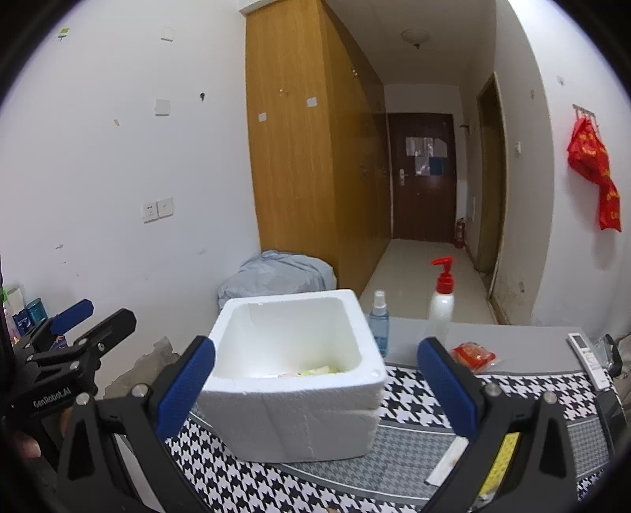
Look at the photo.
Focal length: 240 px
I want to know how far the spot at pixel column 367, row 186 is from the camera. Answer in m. Close to 2.129 m.
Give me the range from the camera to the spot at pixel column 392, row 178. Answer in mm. The camera is 3458 mm from the spot at pixel column 392, row 178.
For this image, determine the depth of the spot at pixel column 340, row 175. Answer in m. Looks like 1.428 m.
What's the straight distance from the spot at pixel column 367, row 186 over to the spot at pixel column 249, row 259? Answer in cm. roughly 127.7 cm
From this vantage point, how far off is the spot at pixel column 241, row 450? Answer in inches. Close to 8.6 in.
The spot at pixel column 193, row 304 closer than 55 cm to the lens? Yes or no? No
